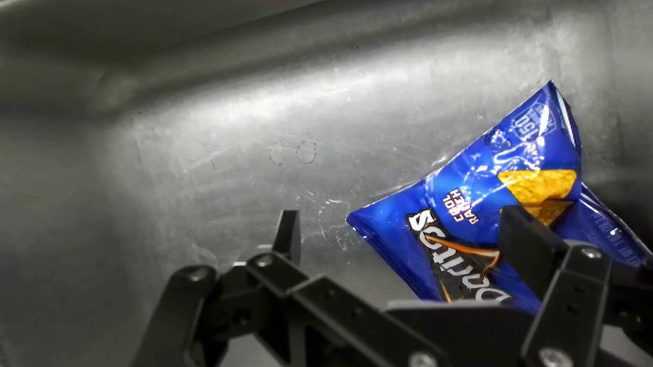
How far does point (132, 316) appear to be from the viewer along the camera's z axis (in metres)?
0.294

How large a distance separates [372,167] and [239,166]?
0.104 m

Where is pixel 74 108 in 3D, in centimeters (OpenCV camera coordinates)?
(-18.2, -5.0, 26.5)

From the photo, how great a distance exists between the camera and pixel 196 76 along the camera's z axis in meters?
0.282

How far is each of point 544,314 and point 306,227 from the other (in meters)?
0.219

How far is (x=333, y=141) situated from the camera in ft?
0.896

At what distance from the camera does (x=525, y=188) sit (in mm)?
205

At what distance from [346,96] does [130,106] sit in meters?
0.171

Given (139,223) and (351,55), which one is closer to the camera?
(351,55)

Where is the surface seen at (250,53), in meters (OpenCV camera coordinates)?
(-0.058, -0.091, 0.269)

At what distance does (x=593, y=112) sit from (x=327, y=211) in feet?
0.607

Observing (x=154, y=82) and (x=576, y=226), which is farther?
(x=154, y=82)

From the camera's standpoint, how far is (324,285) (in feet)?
0.308

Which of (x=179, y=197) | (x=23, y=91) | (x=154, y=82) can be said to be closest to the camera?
(x=23, y=91)

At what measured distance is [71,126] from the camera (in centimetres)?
26.6

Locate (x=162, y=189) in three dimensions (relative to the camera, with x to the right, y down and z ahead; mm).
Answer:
(-137, 8, 306)

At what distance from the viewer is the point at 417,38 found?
248mm

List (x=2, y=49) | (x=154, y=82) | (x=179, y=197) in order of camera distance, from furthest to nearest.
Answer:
(x=179, y=197) > (x=154, y=82) > (x=2, y=49)

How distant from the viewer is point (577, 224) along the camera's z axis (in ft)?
0.685

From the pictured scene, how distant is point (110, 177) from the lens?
0.294m

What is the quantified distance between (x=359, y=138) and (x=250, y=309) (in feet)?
0.595

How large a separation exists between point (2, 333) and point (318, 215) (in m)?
0.199

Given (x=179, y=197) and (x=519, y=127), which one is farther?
(x=179, y=197)
